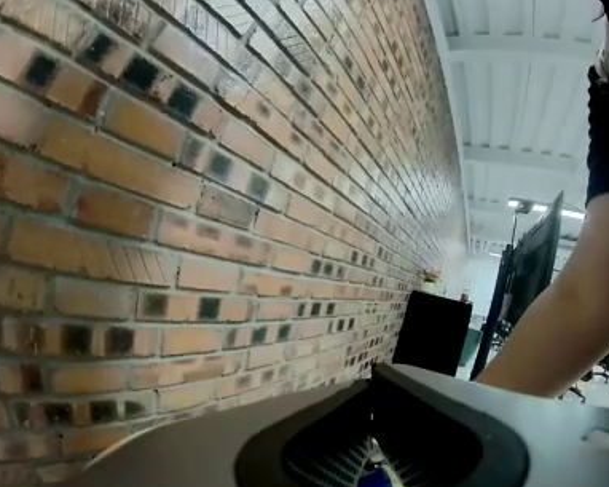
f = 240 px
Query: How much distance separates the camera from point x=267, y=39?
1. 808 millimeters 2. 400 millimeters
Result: 2
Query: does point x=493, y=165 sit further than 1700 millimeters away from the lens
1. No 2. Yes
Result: 2
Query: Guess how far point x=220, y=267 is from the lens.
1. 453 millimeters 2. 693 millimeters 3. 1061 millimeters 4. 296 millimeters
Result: 1
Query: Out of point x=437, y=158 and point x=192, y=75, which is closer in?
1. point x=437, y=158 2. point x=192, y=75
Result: 2
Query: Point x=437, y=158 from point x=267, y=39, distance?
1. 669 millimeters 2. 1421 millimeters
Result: 2
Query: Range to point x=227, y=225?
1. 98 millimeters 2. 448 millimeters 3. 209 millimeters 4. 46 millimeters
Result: 2
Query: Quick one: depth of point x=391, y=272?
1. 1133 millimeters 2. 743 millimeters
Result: 1
